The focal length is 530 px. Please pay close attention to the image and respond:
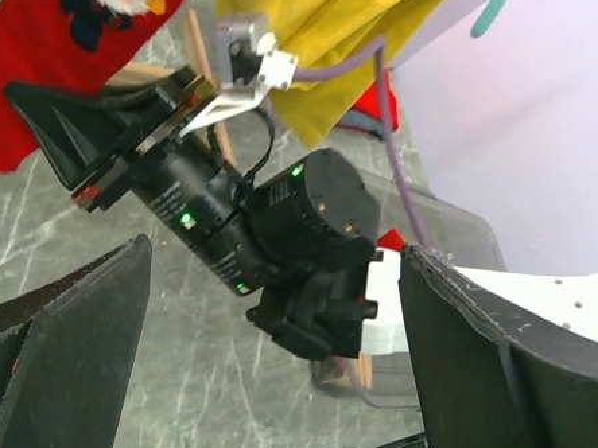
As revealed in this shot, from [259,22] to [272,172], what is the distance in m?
0.441

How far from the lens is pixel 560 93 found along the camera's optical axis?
0.884 metres

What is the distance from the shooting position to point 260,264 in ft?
1.121

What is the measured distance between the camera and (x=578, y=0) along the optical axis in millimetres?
871

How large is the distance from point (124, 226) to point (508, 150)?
70.2 centimetres

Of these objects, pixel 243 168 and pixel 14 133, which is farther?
pixel 243 168

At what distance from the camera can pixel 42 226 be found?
19.22 inches

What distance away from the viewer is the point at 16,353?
79 millimetres

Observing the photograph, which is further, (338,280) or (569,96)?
(569,96)

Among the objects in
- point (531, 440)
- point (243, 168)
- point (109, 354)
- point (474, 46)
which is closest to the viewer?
point (531, 440)

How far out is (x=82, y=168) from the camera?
332 mm

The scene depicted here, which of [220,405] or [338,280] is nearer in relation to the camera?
[338,280]

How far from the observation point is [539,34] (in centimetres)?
91.8

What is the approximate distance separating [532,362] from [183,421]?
49.2 cm

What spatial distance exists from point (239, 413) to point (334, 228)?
0.335m

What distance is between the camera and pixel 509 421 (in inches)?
2.96

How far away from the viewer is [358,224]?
12.12 inches

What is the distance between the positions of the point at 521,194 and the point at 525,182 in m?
0.022

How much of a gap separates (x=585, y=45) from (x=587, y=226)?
304 mm

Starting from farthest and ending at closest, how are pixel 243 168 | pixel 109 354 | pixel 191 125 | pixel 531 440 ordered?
pixel 243 168 > pixel 191 125 > pixel 109 354 > pixel 531 440

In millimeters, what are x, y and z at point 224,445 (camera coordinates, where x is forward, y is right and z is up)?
(529, -73, -217)

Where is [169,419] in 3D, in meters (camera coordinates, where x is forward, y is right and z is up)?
(0.502, -0.121, -0.182)

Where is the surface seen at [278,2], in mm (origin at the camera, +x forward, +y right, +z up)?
(476, -19, 206)
